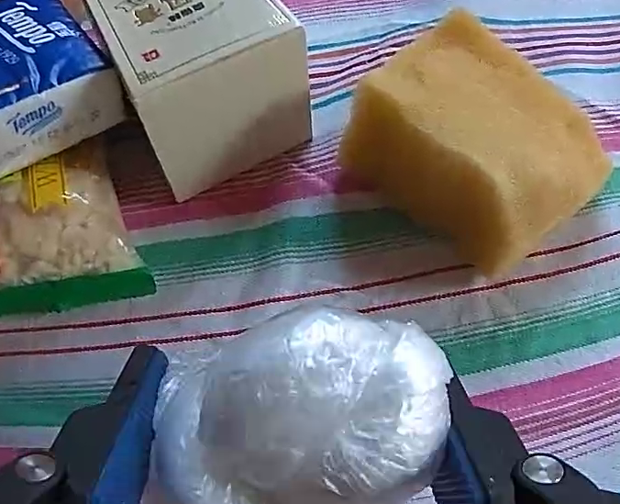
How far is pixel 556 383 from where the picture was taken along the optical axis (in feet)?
0.464

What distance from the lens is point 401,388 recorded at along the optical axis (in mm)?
89

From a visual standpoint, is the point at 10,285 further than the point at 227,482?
Yes

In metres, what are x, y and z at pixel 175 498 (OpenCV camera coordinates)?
(-0.023, 0.044, 0.092)

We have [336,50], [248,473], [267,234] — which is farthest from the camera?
[336,50]

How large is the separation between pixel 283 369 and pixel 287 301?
0.237 ft

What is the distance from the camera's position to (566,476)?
0.077 m

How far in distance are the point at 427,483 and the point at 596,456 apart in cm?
6.7

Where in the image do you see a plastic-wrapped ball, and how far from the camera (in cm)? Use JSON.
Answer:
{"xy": [304, 451], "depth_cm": 8.6}

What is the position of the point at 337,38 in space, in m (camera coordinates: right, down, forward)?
(0.011, -0.084, 0.211)

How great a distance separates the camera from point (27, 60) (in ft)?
0.474

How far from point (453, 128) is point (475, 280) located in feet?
0.147

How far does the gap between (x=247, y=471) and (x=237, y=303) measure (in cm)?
7.6

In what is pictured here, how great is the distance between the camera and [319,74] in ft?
0.661

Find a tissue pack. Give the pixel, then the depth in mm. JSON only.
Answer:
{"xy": [25, 84], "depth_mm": 139}

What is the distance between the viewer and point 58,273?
0.495 feet

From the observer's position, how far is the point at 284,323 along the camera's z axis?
95 mm

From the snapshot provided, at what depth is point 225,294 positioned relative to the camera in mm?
162

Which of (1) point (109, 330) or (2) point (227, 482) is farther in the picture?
(1) point (109, 330)
